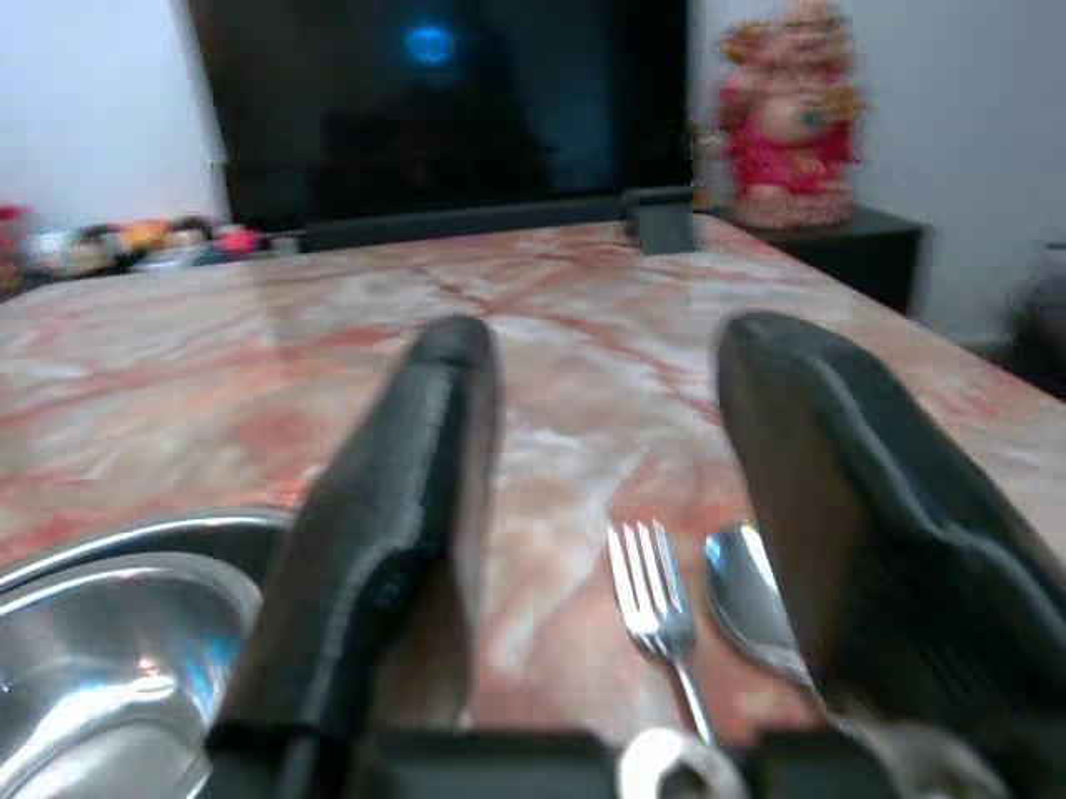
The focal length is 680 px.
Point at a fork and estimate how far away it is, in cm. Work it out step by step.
Pixel: (657, 593)
Endpoints: (635, 642), (694, 625)
Size in the image = √((694 − 635)² + (642 − 625)²) = 61 px
Actual size ≈ 2.1 cm
Distance from the camera = focal length × actual size ÷ size in the image = 680 × 2.1 ÷ 61 = 23.4 cm
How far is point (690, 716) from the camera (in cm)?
19.3
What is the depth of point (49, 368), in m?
0.539
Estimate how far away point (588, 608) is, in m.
0.236
